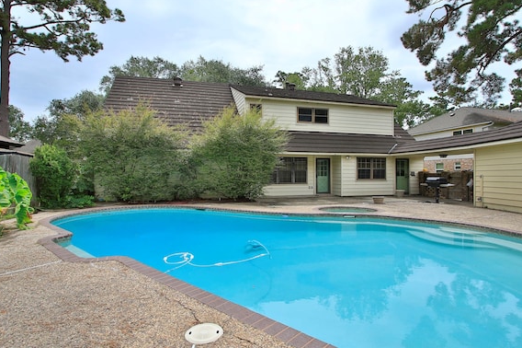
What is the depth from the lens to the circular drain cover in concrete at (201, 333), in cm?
233.8
